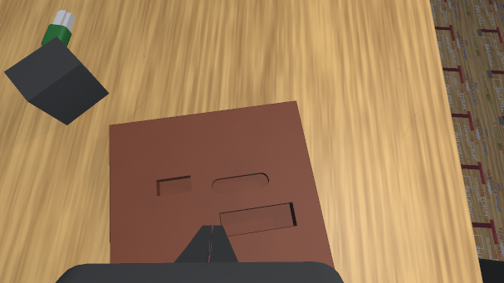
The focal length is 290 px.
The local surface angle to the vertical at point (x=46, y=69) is 90 degrees.
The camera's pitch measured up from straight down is 17 degrees.
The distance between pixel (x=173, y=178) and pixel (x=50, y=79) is 101mm.
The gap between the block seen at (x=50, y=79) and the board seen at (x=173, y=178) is 30mm.
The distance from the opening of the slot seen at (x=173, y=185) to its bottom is 9mm.
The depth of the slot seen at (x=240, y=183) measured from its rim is 5mm.
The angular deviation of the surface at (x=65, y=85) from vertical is 0 degrees.
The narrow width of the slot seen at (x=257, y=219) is 15mm.
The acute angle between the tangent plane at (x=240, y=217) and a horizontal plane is 0 degrees.
